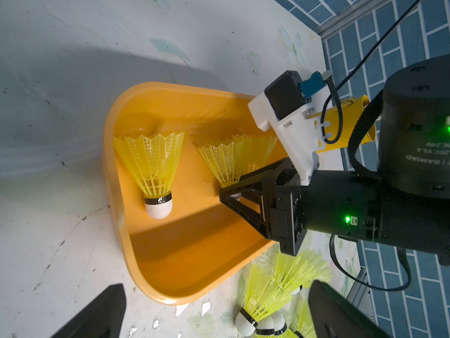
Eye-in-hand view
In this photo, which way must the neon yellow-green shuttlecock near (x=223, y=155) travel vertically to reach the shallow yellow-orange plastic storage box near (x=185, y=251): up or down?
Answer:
down
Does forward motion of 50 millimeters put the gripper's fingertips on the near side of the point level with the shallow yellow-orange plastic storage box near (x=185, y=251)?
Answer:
Yes.
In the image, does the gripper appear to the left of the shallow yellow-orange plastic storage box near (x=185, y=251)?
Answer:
No.
